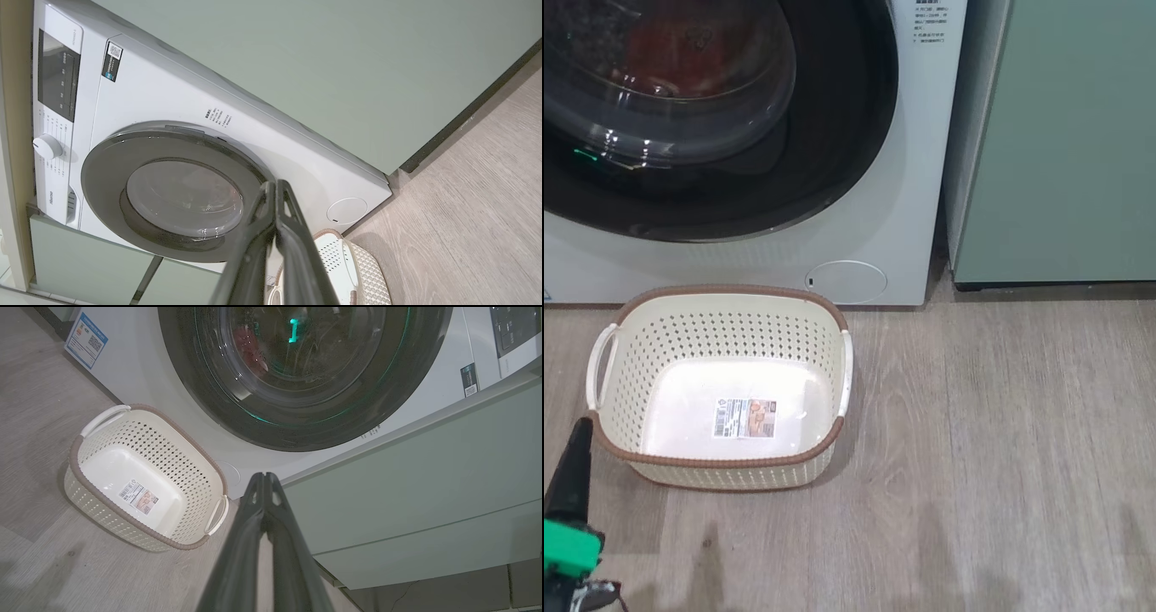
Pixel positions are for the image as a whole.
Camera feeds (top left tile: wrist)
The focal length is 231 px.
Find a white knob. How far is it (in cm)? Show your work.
Location: (48, 146)
Edge pixels: (41, 135), (53, 158)
Span in the image = √((53 - 41)² + (158 - 135)²) = 26 px
True span ≈ 5.5 cm
Depth = focal length · true span / span in the image = 231 · 5.5 / 26 = 48.9 cm
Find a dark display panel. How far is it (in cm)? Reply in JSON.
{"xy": [57, 82], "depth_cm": 42.8}
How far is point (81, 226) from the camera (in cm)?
63.6
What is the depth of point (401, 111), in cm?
46.0
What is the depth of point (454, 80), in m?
0.428
